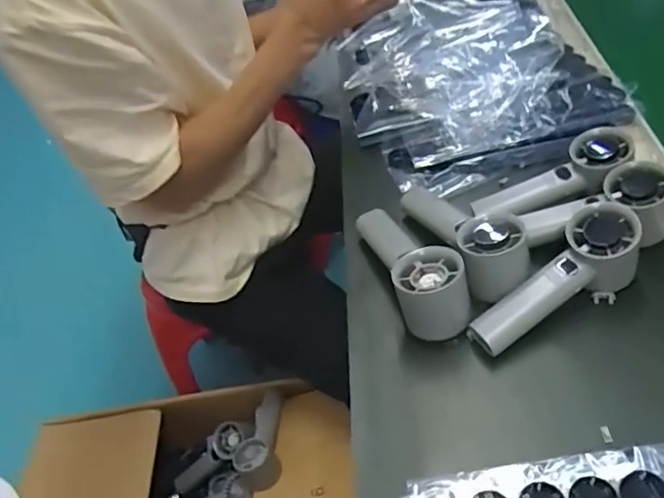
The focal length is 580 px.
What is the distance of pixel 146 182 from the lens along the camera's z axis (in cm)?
66.8

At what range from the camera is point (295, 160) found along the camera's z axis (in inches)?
37.30

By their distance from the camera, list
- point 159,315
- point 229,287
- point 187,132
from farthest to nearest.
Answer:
point 159,315 → point 229,287 → point 187,132

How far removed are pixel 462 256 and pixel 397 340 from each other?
3.51 inches

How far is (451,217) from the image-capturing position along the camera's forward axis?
540 millimetres

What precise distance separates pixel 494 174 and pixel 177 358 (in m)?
0.751

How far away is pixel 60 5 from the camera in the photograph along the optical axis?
55.3 centimetres

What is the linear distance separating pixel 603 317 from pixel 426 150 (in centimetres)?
26.1

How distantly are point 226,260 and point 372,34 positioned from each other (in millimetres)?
380

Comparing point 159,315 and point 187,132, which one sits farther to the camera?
point 159,315

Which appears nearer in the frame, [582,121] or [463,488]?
[463,488]

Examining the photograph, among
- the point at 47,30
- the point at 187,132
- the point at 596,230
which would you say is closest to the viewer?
the point at 596,230

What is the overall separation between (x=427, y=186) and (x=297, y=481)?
530 millimetres

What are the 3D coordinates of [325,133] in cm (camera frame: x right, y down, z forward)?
(-0.8, -22.9, 117.5)

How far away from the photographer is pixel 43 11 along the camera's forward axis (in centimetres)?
54.8

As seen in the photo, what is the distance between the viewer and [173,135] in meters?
0.682

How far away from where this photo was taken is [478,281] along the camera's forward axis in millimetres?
461

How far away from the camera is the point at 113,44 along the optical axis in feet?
1.935

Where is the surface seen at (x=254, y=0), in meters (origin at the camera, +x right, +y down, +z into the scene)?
(-0.160, -0.538, 1.312)

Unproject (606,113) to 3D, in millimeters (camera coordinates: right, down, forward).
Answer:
(301, -150, 601)

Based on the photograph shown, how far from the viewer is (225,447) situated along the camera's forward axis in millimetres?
941

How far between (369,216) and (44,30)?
326 mm

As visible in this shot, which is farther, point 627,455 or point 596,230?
point 596,230
